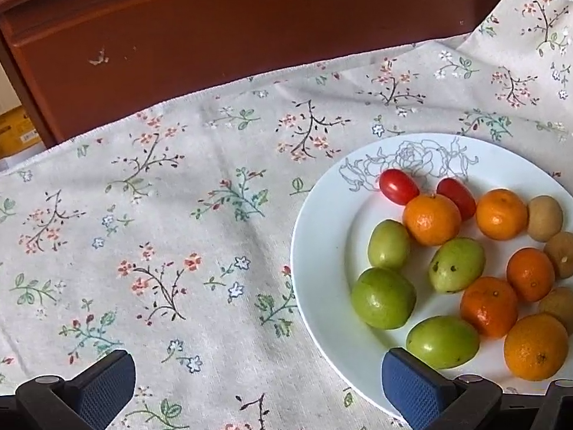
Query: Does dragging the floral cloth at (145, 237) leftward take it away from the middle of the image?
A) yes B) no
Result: A) yes
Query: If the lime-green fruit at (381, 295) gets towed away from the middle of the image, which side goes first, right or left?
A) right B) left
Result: A) right
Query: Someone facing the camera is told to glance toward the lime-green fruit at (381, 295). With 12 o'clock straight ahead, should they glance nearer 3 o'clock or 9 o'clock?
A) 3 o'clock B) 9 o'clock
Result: B) 9 o'clock
